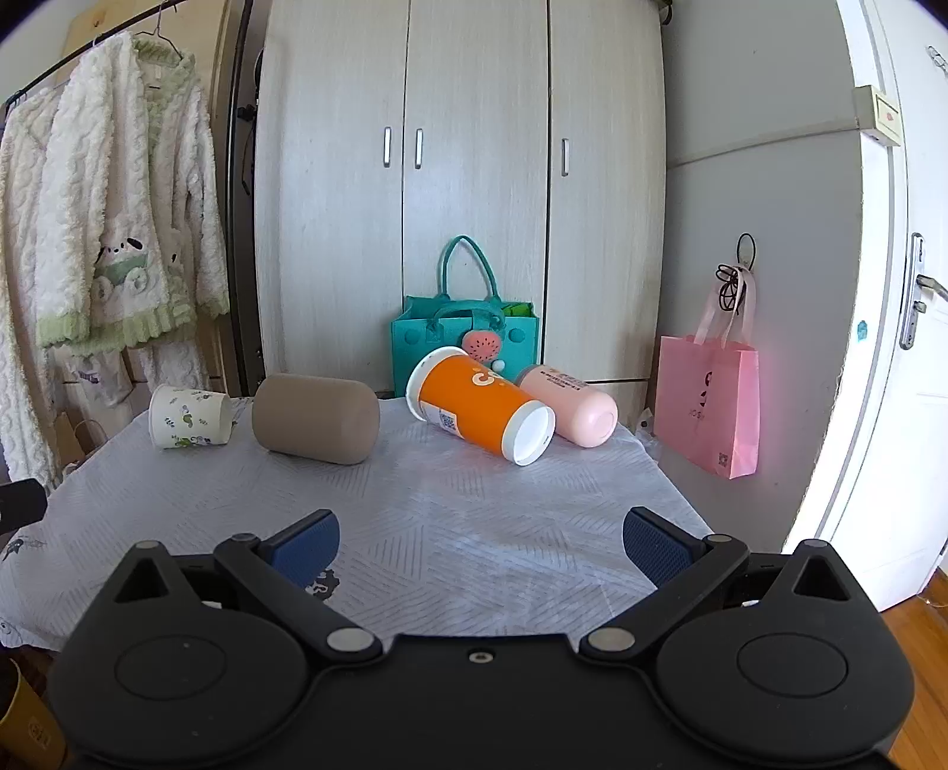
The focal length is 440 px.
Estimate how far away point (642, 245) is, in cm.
105.1
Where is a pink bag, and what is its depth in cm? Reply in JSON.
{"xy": [709, 388], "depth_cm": 83.7}
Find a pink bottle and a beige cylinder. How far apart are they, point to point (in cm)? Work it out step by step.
Pink bottle: pixel (587, 413), depth ≈ 40.7 cm
Beige cylinder: pixel (320, 418), depth ≈ 35.1 cm
Gap across the image ≈ 23.4 cm
Depth gap = 40.7 − 35.1 = 5.6 cm
Total distance = √(gap across the image² + depth gap²) = √(23.4² + 5.6²) = 24.1 cm
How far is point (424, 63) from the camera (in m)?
0.773
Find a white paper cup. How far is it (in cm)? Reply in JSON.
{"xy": [182, 415], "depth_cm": 35.9}
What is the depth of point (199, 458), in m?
0.366
